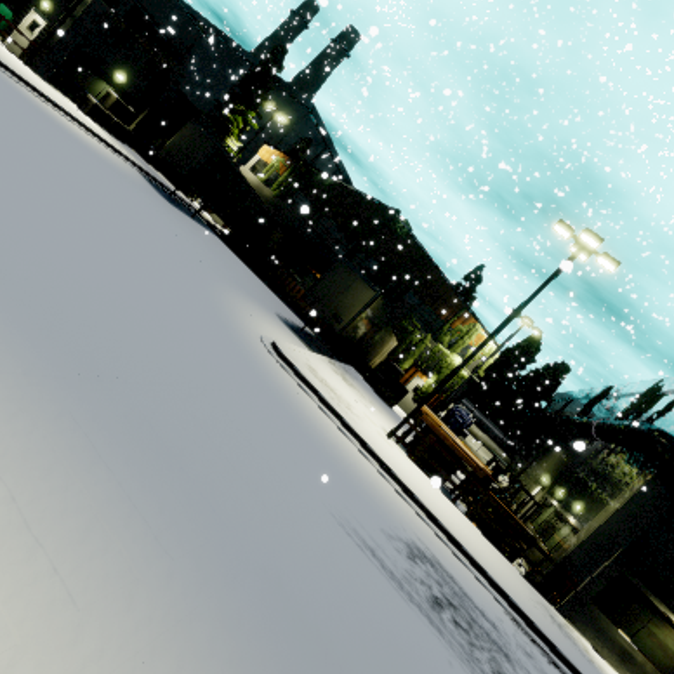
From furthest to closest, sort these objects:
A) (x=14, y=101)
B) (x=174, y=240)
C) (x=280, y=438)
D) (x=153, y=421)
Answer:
(x=174, y=240) → (x=14, y=101) → (x=280, y=438) → (x=153, y=421)

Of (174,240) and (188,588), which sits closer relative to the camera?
(188,588)

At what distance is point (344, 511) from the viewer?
10937 millimetres

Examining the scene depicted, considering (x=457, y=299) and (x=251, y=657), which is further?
(x=457, y=299)

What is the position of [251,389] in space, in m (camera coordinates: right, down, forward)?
(-1.97, 1.14, 12.30)

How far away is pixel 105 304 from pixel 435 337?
3352 cm

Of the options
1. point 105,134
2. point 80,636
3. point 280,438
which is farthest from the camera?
point 105,134

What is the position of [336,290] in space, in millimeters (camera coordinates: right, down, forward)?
(-191, -2255, 26473)

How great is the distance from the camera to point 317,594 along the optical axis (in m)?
7.25

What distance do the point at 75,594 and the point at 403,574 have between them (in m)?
7.95

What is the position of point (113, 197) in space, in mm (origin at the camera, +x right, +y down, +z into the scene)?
(-7481, -4683, 17357)

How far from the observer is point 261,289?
31023 mm

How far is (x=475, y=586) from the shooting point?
14916mm

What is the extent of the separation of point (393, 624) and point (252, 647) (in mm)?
3840

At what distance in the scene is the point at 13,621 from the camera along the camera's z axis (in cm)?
337

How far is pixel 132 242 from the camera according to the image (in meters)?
14.4

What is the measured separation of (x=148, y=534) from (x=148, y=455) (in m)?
1.28

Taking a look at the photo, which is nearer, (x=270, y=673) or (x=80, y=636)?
(x=80, y=636)

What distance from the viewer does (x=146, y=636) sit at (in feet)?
13.9

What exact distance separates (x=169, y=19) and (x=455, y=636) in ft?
140

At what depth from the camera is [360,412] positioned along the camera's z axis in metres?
21.0

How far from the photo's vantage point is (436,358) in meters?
40.2

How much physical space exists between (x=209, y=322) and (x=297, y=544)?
299 inches
